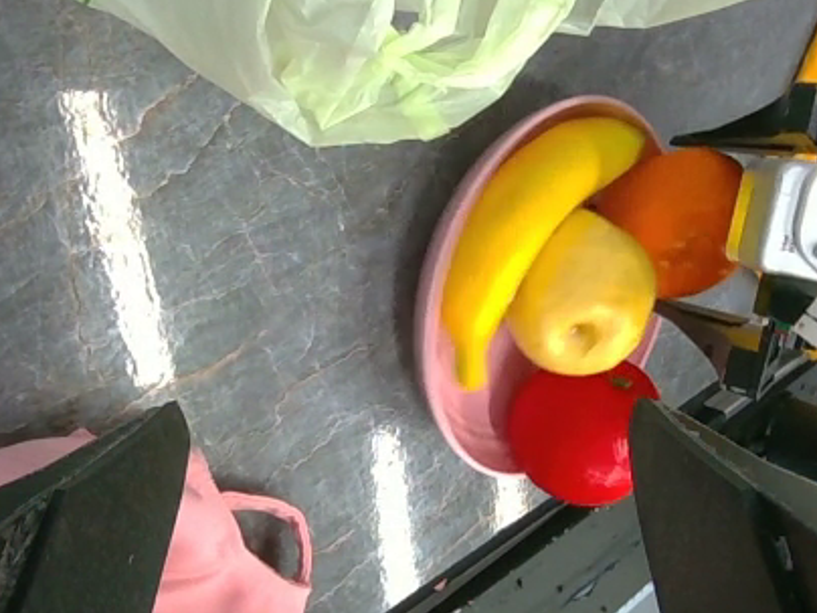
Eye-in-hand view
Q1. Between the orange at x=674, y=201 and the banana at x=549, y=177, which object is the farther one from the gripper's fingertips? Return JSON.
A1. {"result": "orange"}

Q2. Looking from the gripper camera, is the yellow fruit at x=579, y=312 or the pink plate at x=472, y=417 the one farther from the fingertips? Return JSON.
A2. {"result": "pink plate"}

